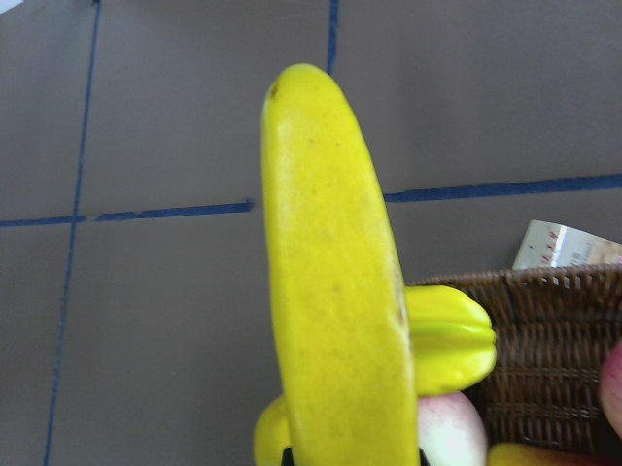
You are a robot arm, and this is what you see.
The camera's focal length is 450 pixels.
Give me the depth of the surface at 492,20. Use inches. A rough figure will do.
The camera is separated from the surface at 492,20 by 15 inches.

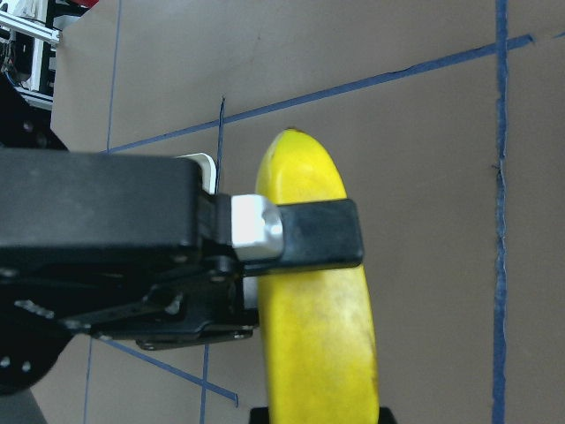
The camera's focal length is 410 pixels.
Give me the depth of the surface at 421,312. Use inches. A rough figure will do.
The camera is separated from the surface at 421,312 by 15 inches.

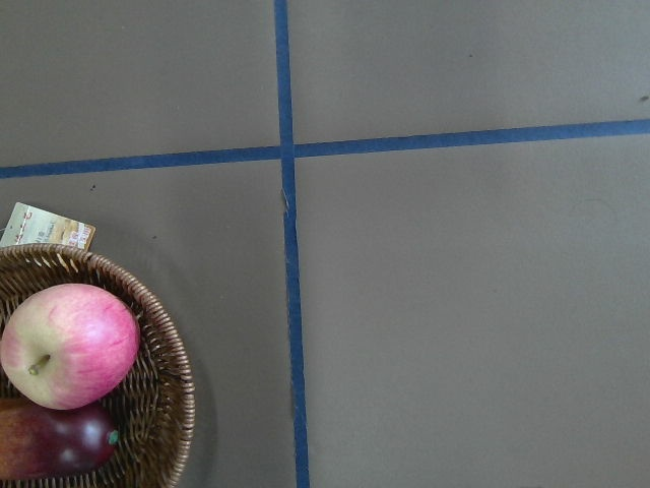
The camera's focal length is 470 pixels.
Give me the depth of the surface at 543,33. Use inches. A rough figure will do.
The camera is separated from the surface at 543,33 by 13 inches.

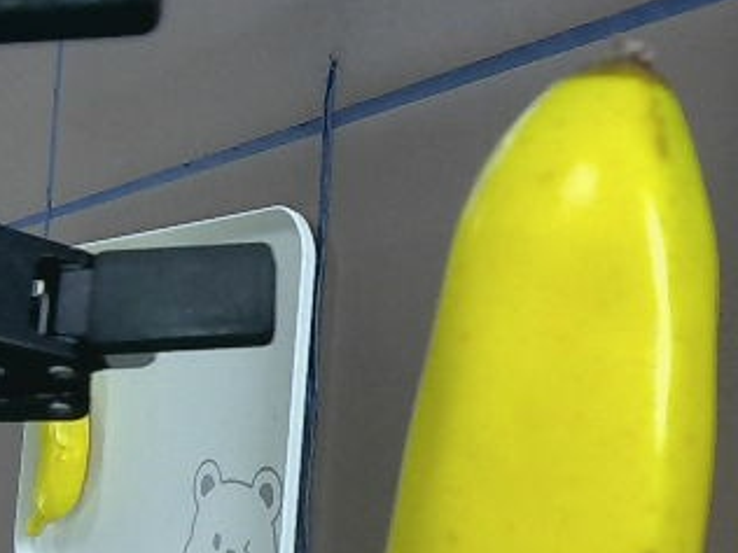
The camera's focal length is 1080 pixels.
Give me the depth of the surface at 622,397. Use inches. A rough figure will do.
The camera is separated from the surface at 622,397 by 5 inches.

